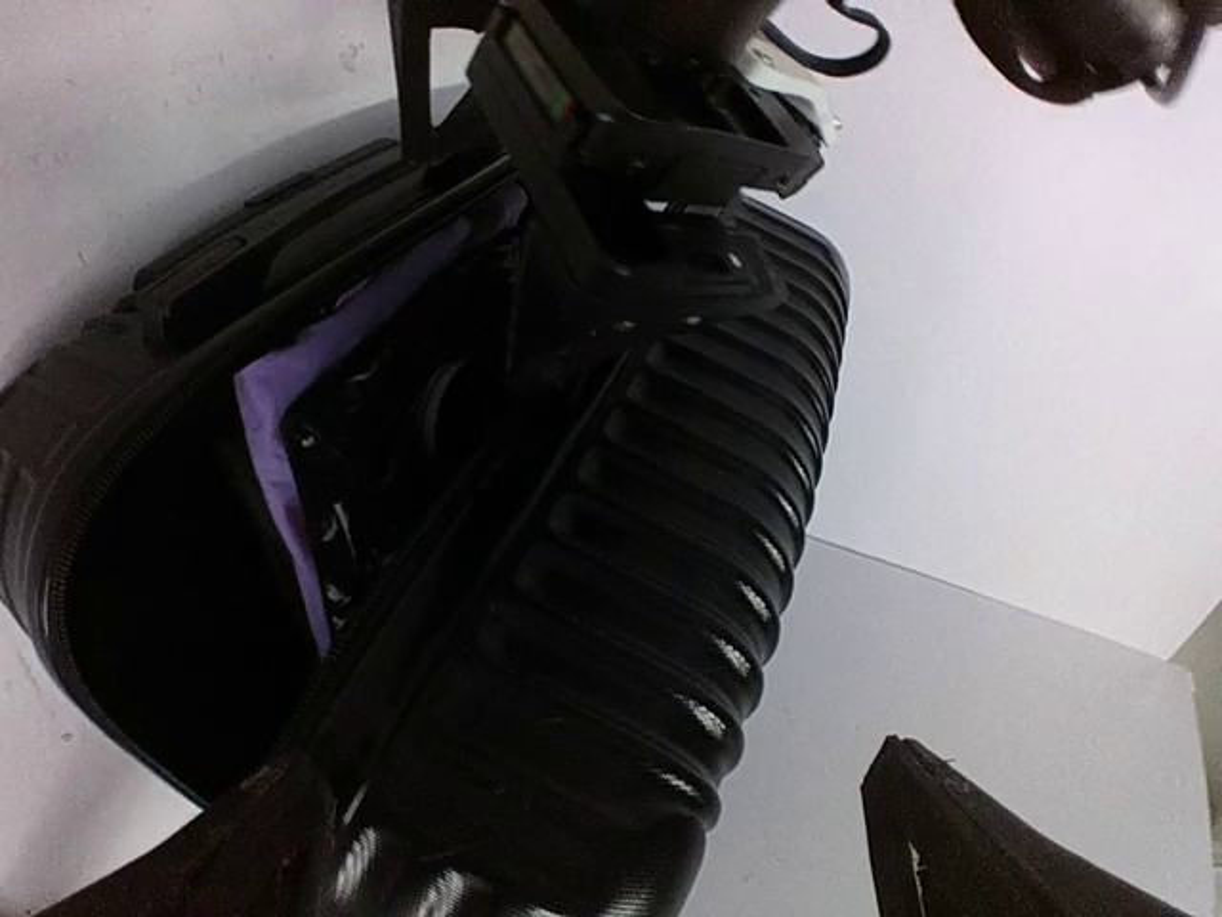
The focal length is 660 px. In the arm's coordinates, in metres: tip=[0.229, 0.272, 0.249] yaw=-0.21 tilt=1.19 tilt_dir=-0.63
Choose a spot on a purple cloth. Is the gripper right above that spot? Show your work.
Purple cloth: pixel (277, 449)
Where the gripper would land: (102, 511)
Error right in the picture ≈ 0.079 m
Error up in the picture ≈ -0.074 m, after correcting for the viewing angle (in raw pixels, the point is above the landing spot)
Picture right, in the arm's axes = (cos(yaw), sin(yaw)) = (cos(-0.21), sin(-0.21)) = (0.978, -0.208)
Picture up, in the arm's axes = (-sin(yaw), cos(yaw)) = (0.208, 0.978)
Move = error right × picture right + error up × picture up = 0.079 × (0.978, -0.208) + (-0.074) × (0.208, 0.978) = (0.062, -0.089) m
Target = tip + move = (0.229, 0.272) + (0.062, -0.089) = (0.291, 0.183) m
Length of the move = √(0.062² + (-0.089)²) = 0.108 m
Lined up (within 0.02 m)? 0.108 ≥ 0.02, so no
